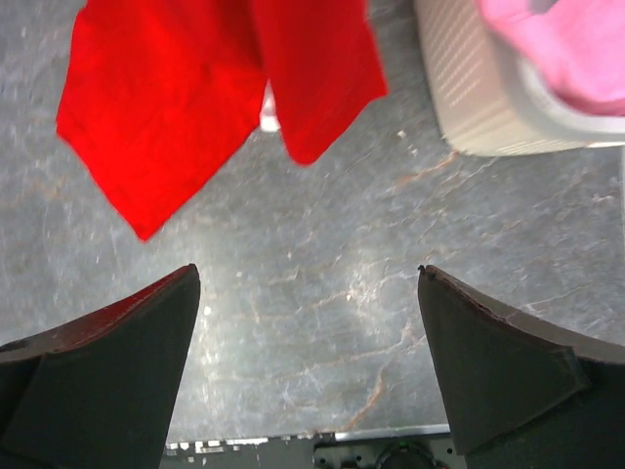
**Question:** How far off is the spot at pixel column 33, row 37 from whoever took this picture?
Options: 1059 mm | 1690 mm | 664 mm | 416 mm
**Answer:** 416 mm

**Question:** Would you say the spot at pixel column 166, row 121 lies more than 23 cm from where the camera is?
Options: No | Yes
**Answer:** Yes

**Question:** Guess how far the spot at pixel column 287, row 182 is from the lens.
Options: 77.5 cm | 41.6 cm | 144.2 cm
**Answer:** 41.6 cm

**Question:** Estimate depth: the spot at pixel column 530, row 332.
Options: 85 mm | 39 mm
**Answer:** 85 mm

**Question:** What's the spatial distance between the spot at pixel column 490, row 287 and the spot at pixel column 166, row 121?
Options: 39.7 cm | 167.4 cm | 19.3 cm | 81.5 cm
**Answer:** 39.7 cm

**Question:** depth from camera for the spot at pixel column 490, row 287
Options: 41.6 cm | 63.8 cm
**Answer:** 41.6 cm

